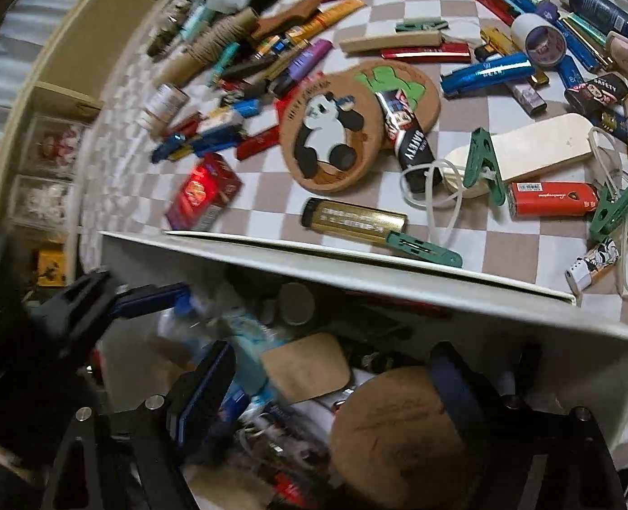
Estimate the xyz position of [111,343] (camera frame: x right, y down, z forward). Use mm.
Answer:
(-180, 74, 189)

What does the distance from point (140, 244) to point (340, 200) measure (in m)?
0.174

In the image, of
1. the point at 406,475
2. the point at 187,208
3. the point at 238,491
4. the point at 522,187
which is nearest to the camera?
the point at 406,475

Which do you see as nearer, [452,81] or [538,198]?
[538,198]

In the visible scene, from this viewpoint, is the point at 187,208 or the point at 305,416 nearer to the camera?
the point at 305,416

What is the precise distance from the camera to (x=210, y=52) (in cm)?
31.7

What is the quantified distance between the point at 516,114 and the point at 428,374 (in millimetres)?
197

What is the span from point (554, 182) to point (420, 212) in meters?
0.101

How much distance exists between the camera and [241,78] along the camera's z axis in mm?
299

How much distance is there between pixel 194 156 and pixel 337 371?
0.300m

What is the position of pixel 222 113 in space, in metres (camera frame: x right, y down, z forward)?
(-0.109, -0.165, 0.283)

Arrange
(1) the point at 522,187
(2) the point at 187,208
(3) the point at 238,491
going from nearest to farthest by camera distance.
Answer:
(1) the point at 522,187 → (3) the point at 238,491 → (2) the point at 187,208

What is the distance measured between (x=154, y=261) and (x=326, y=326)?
0.163 m

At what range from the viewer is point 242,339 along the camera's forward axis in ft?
0.661

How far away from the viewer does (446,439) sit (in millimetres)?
117

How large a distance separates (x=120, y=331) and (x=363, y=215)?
0.227 meters

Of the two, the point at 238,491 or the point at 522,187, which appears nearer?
the point at 522,187

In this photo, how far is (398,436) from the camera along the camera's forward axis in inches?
5.02

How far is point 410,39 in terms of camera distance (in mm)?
181

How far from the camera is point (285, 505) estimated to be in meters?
0.153

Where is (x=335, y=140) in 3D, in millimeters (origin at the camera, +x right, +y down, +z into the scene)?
(15, -86, 196)

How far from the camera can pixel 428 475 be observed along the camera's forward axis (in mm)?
112

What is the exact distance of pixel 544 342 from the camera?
11.0 cm
